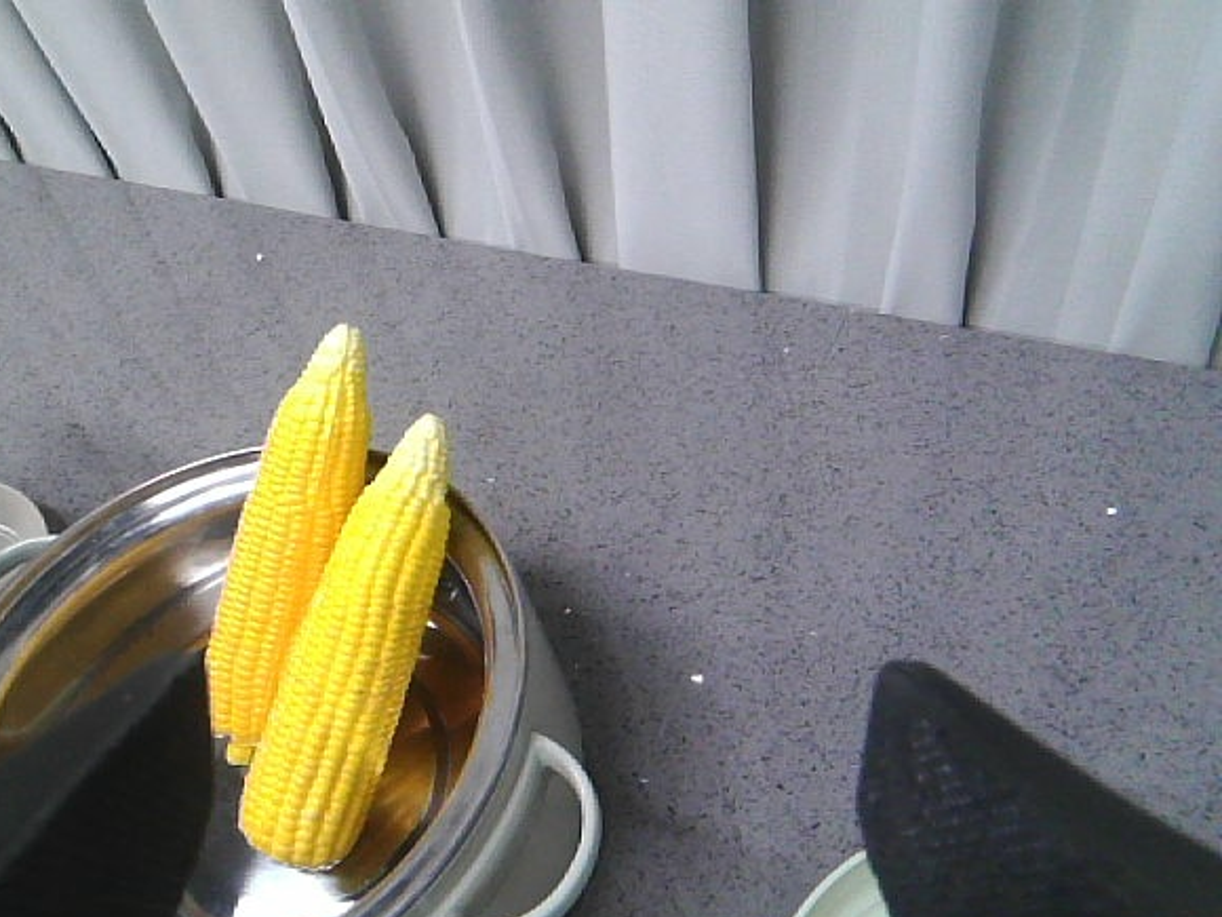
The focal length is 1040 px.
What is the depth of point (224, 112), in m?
0.802
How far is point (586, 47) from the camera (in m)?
0.622
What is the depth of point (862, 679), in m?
0.504
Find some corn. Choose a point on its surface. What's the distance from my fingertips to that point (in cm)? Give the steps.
Where the fingertips would meet: pixel (549, 738), depth ≈ 12.0 cm
Corn: pixel (321, 757), depth ≈ 40.2 cm
Forward = object depth - fingertip depth = 40.2 - 12.0 = 28.2 cm
Right of the fingertips ≈ -8.7 cm
Down from the fingertips ≈ 7.7 cm
Total distance = √(forward² + right² + down²) = √(28.2² + (-8.7)² + 7.7²) = 30.5 cm
